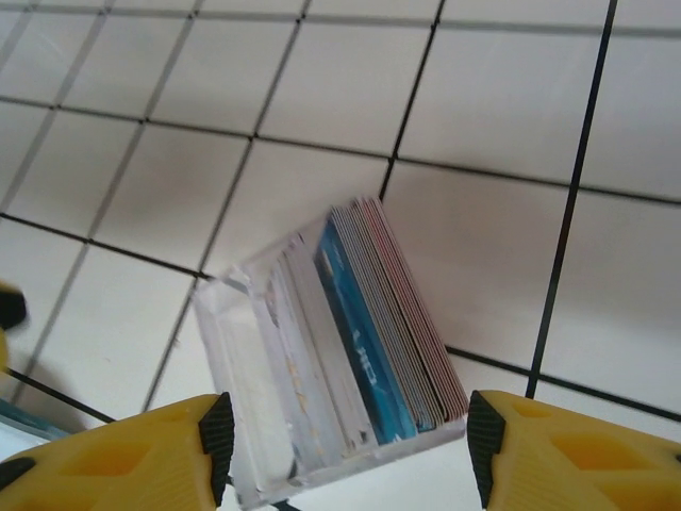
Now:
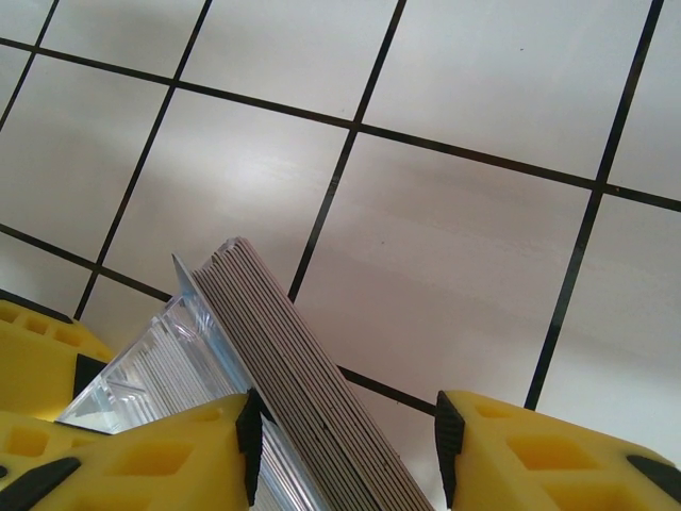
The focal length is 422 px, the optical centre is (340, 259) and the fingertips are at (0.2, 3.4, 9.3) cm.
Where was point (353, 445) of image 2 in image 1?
[418, 332]
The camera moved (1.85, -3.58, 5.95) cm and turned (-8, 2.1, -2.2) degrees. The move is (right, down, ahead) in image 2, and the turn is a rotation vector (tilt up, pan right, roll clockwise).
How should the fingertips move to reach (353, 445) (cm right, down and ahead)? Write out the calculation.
Match in image 1: (418, 332)
Lens distortion: small
Without the rotation = (418, 332) rotated by (8, -2.1, 2.2) degrees = (399, 275)
Parallax in y = 275 - 445 = -170 px
Pixels from centre = 275 - 259 = 16 px
Depth = (focal length · move down - pixels from centre · move ahead) / parallax = (422 · (-3.58) - 16 · 5.95) / (-170) = (-1510.76 - 95.2) / (-170) = -1605.96 / (-170) = 9.4 cm
Right of the camera = (x - centre x) · depth / focal length = (353 - 340) · 9.4 / 422 = 0.3 cm
Down from the camera = (y - centre y) · depth / focal length = (445 - 259) · 9.4 / 422 = 4.1 cm
From the fingertips = (right, down, depth) - fingertips = (0.3, 4.1, 9.4) - (0.2, 3.4, 9.3) = (0.1, 0.7, 0.1) cm
Between the fingers? yes
